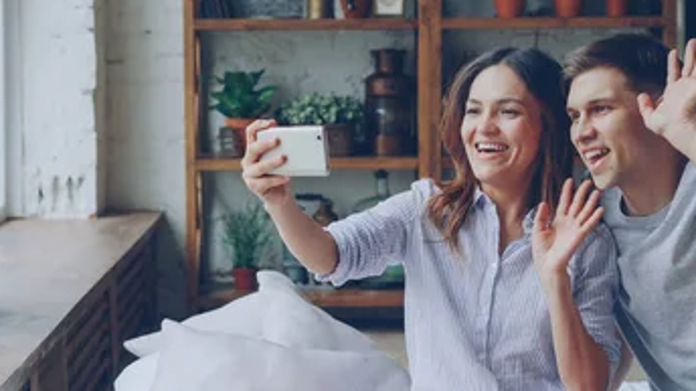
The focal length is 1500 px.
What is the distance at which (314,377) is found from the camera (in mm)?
3018

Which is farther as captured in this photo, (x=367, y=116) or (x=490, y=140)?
(x=367, y=116)

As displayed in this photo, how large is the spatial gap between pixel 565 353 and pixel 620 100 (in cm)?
45

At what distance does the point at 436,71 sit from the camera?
5.44m

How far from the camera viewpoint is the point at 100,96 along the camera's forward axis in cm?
556

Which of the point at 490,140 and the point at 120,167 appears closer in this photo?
the point at 490,140

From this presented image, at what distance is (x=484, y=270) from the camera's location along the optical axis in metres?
2.63

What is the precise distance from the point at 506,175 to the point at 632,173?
216mm

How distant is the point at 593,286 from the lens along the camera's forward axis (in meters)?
2.59

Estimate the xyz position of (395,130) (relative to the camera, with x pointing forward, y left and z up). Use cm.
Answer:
(554, -18, 24)

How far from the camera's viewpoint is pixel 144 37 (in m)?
5.74

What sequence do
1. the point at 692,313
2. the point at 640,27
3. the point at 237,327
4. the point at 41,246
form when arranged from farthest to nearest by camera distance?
the point at 640,27 > the point at 41,246 > the point at 237,327 > the point at 692,313

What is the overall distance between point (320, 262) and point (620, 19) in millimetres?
3010

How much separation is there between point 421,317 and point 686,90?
62 cm

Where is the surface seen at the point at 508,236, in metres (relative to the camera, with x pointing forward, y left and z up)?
(2.66, -0.29, -0.07)

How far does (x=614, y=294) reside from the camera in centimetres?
262

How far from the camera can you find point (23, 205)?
5.39 meters

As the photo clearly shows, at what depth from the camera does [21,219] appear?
5313 mm

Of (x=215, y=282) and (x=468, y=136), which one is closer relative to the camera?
(x=468, y=136)

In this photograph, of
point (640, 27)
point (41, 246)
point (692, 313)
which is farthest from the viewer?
point (640, 27)

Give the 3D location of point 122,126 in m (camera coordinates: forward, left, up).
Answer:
(5.78, 0.87, 0.27)

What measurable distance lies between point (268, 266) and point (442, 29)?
1161mm

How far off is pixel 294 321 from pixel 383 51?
2.39 meters
